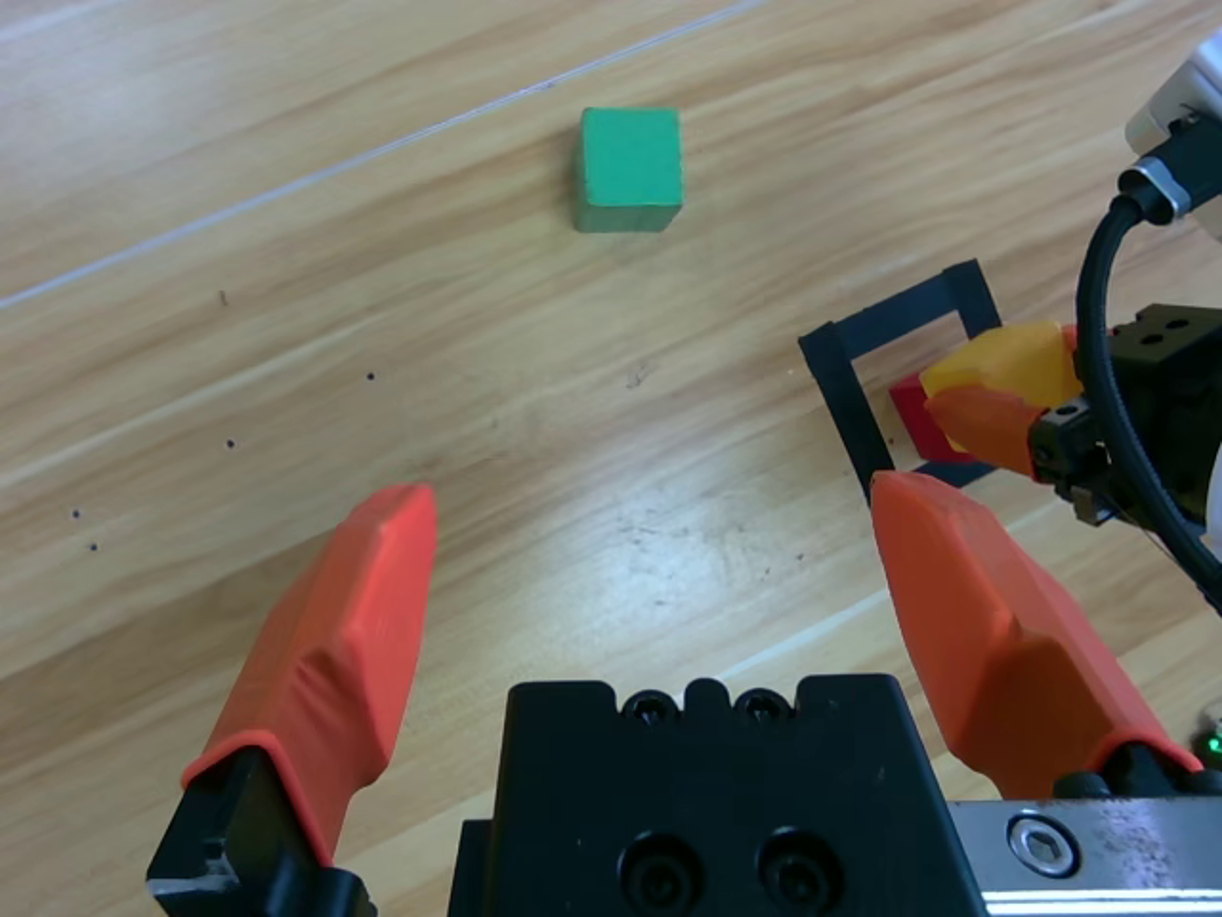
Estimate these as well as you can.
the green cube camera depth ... 12 inches.
